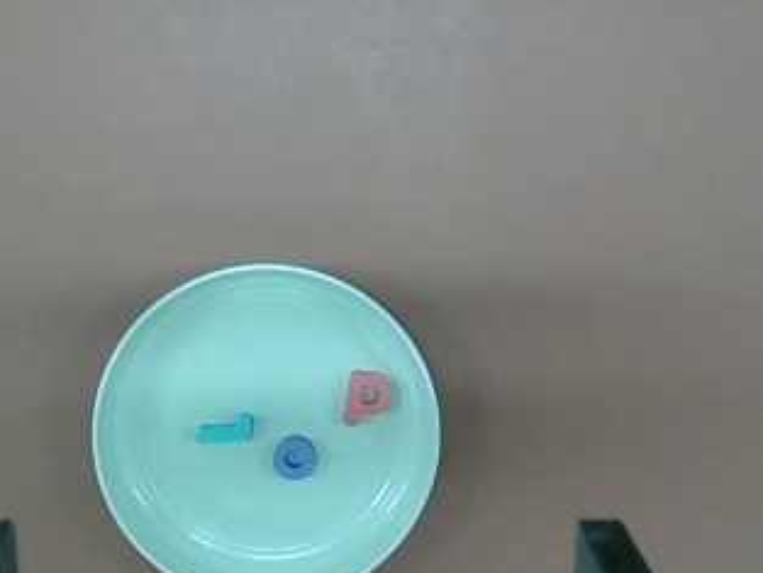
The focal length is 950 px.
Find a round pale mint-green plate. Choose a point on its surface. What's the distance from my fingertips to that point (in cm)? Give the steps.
Where the fingertips would meet: at (299, 540), depth ≈ 16.4 cm
Round pale mint-green plate: at (266, 342), depth ≈ 55.7 cm
Forward = object depth - fingertip depth = 55.7 - 16.4 = 39.3 cm
Right of the fingertips ≈ -4.4 cm
Down from the fingertips ≈ 3.1 cm
Distance = sqrt(forward^2 + right^2 + down^2) = sqrt(39.3^2 + (-4.4)^2 + 3.1^2) = 39.7 cm
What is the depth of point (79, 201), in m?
0.56
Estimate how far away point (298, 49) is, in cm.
55.4
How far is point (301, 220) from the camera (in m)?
0.56
